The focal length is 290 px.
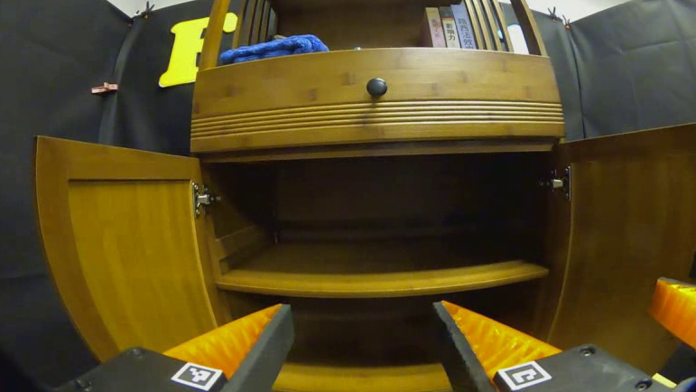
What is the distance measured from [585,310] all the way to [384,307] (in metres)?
0.586

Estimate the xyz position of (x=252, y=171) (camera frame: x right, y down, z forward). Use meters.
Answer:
(-0.217, -0.061, 0.626)

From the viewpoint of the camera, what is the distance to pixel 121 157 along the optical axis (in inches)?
8.42

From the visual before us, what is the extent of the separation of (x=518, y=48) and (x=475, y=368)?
1070 mm

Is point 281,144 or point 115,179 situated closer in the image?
point 115,179

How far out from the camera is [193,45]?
0.791 meters

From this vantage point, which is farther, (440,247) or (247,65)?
(440,247)

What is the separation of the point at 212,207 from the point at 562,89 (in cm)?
126.1

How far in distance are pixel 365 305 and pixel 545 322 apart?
1.687ft

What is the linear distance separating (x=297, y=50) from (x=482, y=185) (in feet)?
2.022

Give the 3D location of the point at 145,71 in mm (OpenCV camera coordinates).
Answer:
(-762, -497, 782)

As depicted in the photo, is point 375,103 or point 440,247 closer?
point 375,103

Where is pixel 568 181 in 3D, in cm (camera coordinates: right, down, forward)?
(29.3, -1.6, 30.4)

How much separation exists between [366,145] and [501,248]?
0.353 meters

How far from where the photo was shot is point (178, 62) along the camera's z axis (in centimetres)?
79.2

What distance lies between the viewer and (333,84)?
1.190 feet

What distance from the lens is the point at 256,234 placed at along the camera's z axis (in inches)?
25.08

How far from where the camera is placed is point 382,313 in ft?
2.534

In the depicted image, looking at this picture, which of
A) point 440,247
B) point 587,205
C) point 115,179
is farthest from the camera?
point 440,247

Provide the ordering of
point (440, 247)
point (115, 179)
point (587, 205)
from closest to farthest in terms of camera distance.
point (115, 179) < point (587, 205) < point (440, 247)

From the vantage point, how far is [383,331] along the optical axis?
2.262 ft

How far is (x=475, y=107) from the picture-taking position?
1.116 ft

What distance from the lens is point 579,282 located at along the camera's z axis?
0.279 metres
